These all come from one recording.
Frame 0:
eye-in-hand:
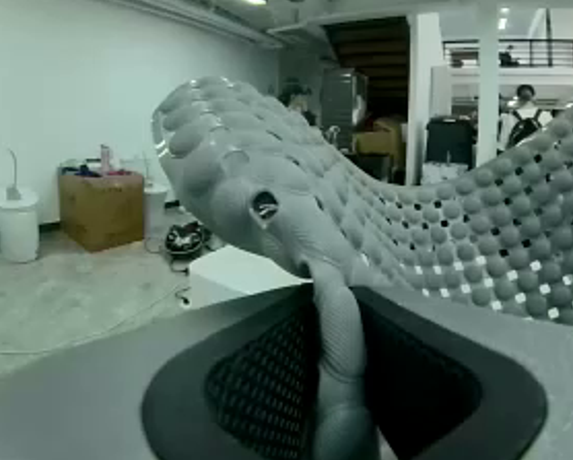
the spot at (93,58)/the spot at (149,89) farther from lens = the spot at (149,89)
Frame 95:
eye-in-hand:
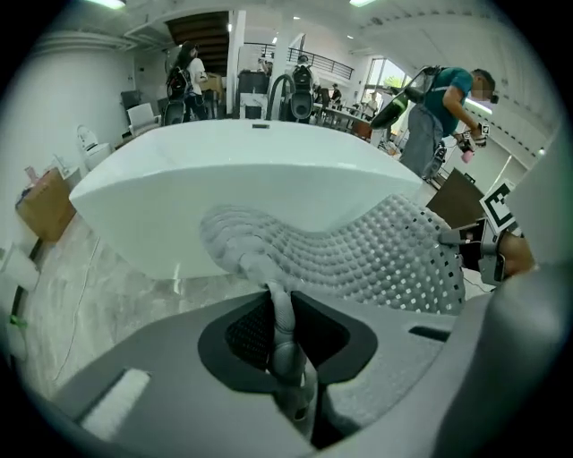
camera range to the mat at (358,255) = 36 cm
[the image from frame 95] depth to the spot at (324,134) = 83 cm
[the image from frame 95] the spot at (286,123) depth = 75 cm
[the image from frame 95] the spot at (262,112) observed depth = 190 cm
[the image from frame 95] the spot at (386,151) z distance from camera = 287 cm
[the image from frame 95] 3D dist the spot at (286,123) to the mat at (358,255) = 88 cm
